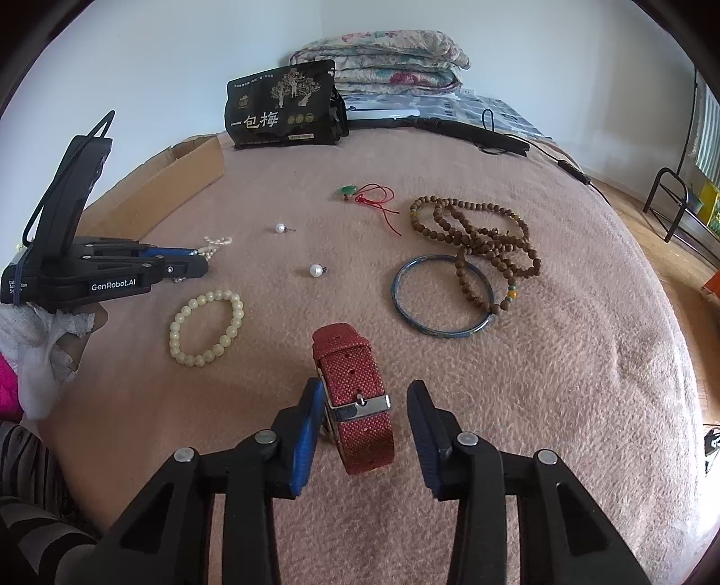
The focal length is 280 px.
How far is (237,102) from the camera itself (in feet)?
1.229

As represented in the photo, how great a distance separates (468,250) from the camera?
197mm

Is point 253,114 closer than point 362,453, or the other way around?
point 362,453

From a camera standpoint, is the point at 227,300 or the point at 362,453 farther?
the point at 227,300

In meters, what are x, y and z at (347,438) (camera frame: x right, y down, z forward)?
(-0.005, 0.042, 0.086)

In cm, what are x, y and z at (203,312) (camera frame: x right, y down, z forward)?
(-11.5, 0.0, 18.0)

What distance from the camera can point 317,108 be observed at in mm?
349

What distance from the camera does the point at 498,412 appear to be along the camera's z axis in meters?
0.126

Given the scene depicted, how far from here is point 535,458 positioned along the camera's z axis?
0.062 metres

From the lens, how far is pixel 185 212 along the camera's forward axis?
0.941ft

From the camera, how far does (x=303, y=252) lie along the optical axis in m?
0.211

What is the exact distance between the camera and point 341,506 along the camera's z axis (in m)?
0.104

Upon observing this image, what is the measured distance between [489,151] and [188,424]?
1.675 ft

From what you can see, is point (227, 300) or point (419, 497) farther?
point (227, 300)

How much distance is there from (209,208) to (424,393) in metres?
0.320

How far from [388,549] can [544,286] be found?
197mm

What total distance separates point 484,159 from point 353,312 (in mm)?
334

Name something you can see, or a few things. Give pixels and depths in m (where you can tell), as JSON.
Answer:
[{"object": "cable", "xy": [573, 172]}, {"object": "red cord", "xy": [362, 200]}, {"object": "red watch", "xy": [355, 396], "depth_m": 0.088}, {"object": "cream bead bracelet", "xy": [204, 326]}]
